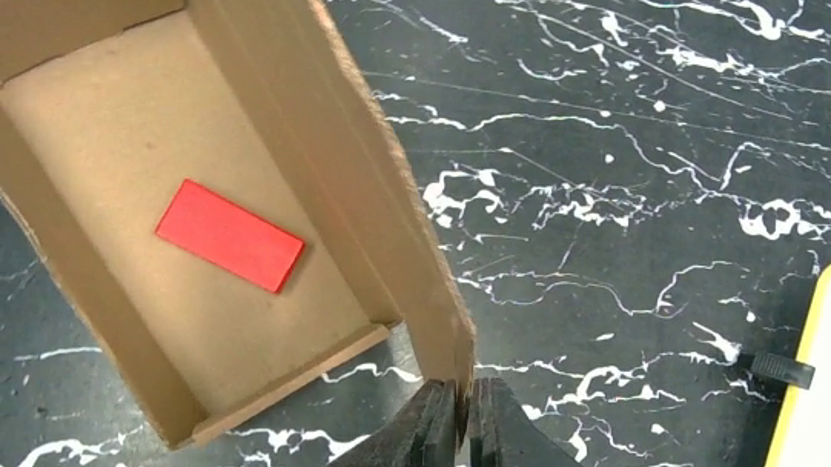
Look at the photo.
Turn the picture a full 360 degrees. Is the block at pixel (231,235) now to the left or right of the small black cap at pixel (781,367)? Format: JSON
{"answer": "left"}

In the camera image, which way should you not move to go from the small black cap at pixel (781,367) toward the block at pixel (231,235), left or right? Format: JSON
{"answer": "right"}

